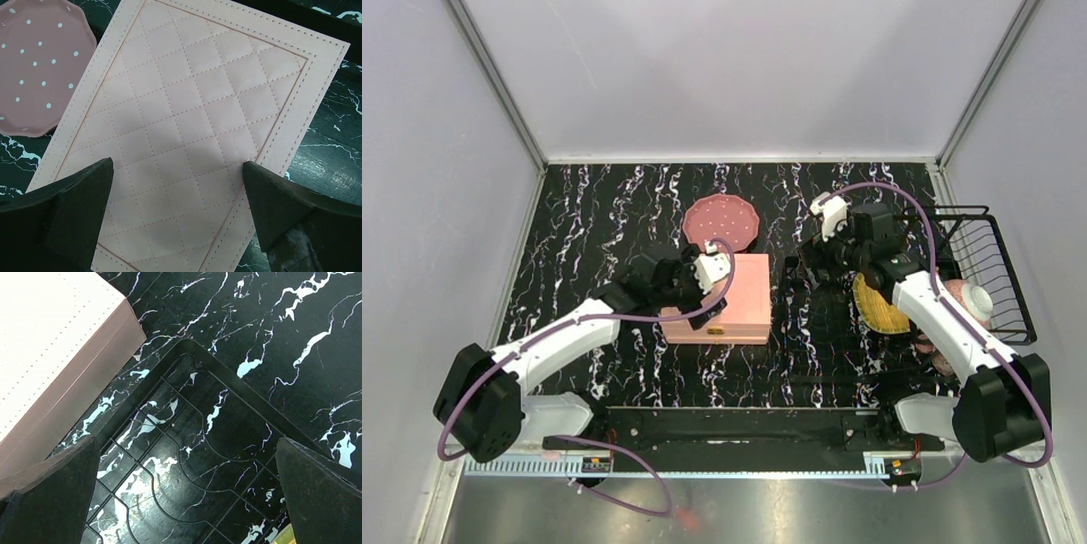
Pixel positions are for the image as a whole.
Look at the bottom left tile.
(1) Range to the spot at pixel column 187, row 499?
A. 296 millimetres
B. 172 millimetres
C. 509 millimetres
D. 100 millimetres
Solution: A. 296 millimetres
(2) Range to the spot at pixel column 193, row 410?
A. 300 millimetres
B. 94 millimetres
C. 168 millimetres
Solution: A. 300 millimetres
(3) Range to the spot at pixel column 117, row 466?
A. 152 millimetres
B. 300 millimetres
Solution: B. 300 millimetres
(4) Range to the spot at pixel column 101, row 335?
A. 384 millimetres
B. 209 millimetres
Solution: B. 209 millimetres
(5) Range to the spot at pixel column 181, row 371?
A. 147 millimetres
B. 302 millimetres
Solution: B. 302 millimetres
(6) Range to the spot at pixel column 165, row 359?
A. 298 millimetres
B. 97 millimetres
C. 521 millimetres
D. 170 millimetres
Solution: A. 298 millimetres
